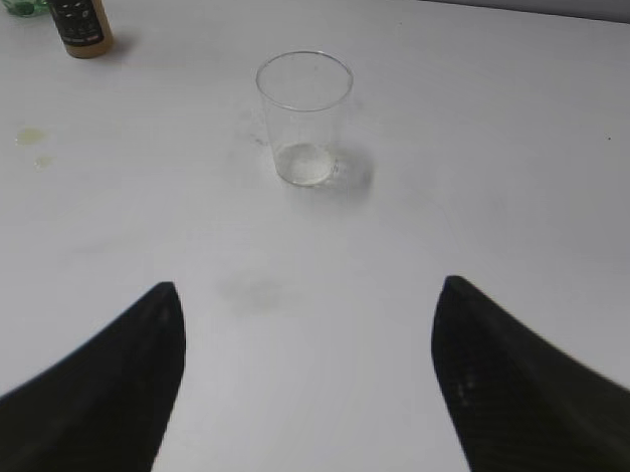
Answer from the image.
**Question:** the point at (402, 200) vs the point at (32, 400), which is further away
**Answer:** I think the point at (402, 200).

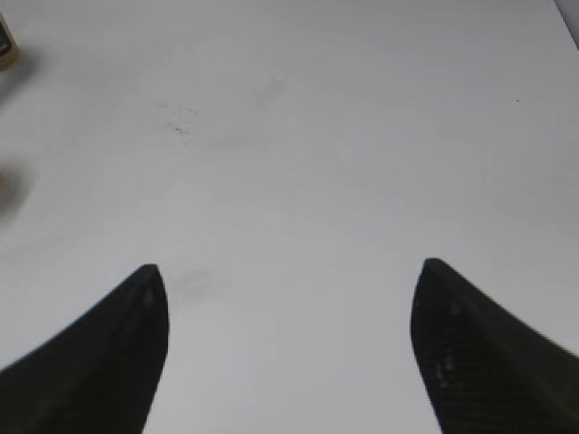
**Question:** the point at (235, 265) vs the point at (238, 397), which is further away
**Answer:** I think the point at (235, 265).

